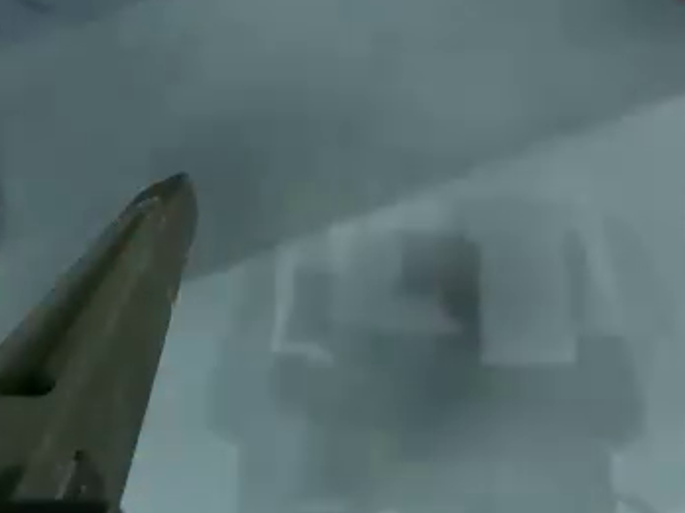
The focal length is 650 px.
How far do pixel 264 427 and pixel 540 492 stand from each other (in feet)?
0.29

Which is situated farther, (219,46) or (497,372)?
(219,46)

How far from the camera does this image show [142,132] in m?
0.28

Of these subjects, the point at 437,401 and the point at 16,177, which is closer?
the point at 437,401

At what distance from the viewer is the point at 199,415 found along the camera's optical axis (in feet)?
0.71

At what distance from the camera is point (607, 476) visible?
186 millimetres

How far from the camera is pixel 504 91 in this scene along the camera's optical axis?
0.851 feet

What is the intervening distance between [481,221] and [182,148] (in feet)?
0.42

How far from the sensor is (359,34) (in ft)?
0.94

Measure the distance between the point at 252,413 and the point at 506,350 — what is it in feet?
0.28

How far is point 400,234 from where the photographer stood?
237 millimetres

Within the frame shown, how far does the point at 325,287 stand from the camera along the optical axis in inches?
9.14

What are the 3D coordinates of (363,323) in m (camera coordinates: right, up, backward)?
(0.008, -0.023, -0.223)

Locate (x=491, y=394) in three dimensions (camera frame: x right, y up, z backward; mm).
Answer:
(48, -44, -204)

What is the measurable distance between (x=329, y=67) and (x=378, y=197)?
71 mm

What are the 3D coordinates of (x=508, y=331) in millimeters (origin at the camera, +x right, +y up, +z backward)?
(56, -25, -213)

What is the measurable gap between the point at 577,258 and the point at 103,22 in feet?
0.80

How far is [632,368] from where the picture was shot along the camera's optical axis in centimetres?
20.0

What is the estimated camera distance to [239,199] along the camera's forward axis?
25.5 cm

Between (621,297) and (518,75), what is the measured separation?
105 millimetres

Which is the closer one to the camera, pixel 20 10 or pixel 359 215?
pixel 359 215
